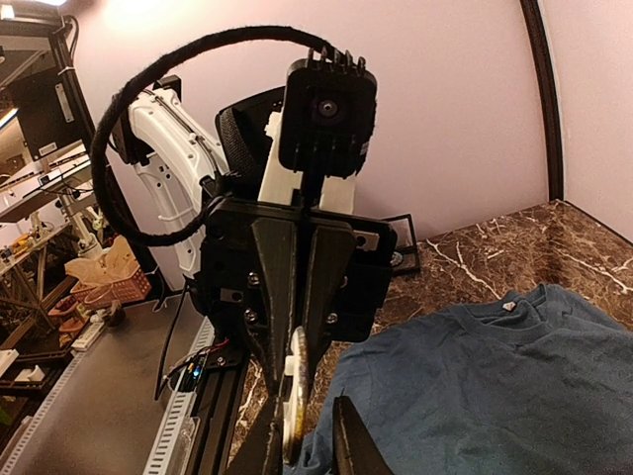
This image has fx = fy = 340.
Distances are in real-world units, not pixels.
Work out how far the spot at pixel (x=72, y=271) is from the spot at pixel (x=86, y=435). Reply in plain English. 23.0 inches
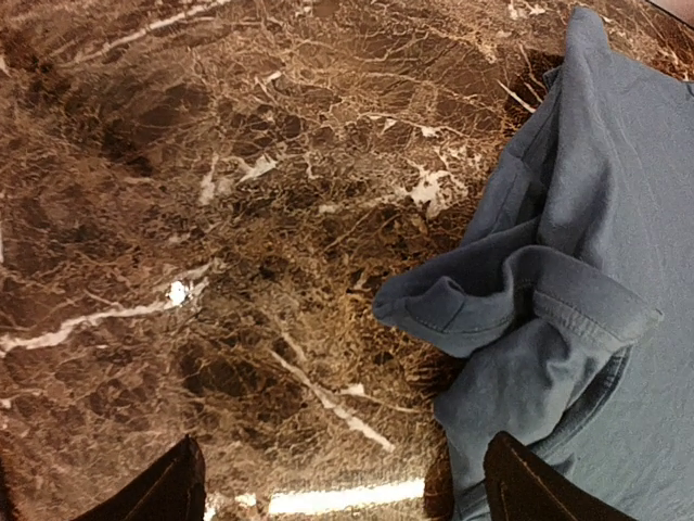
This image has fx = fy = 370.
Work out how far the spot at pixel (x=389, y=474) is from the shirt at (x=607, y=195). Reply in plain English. 7.2 inches
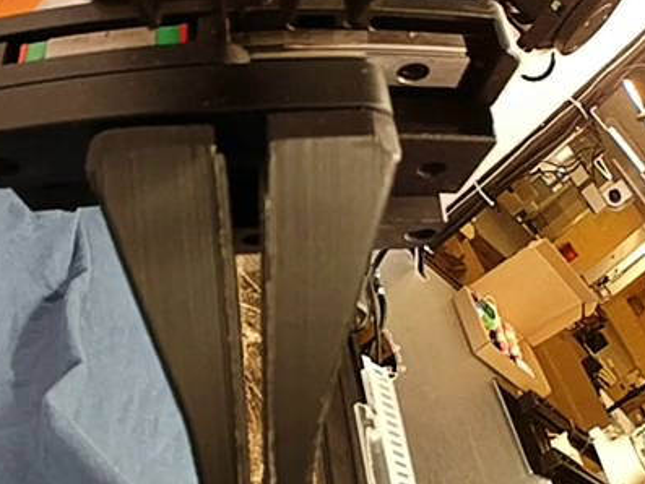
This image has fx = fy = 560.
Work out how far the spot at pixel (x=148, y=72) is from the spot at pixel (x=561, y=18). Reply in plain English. 14.0 inches
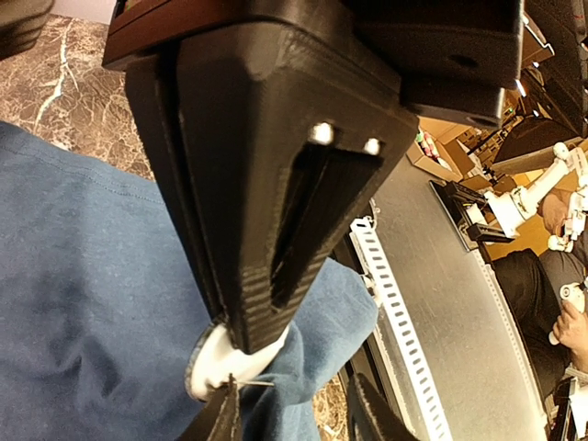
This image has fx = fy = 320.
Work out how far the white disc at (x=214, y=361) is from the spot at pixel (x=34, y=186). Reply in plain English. 6.9 inches
